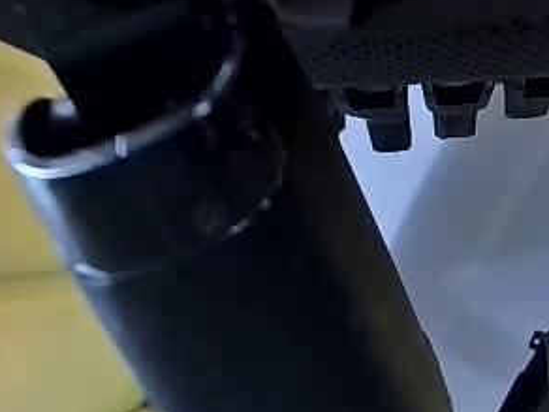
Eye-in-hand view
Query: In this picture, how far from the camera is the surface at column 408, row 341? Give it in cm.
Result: ~6.6 cm
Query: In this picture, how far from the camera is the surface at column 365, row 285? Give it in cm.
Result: ~6.1 cm
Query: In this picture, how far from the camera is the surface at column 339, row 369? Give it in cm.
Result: ~6.1 cm
